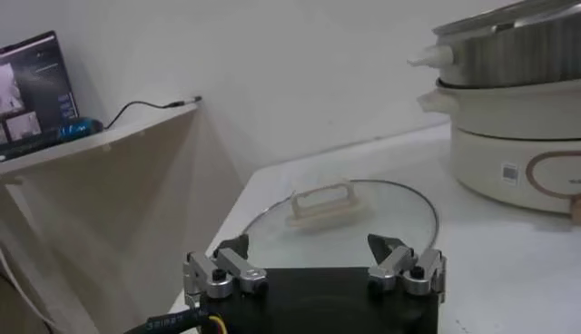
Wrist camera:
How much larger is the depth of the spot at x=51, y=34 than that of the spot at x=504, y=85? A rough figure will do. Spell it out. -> Forty-three centimetres
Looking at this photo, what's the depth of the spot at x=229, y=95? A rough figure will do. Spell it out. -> Seventy-five centimetres
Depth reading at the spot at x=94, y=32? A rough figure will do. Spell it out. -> Seventy-four centimetres
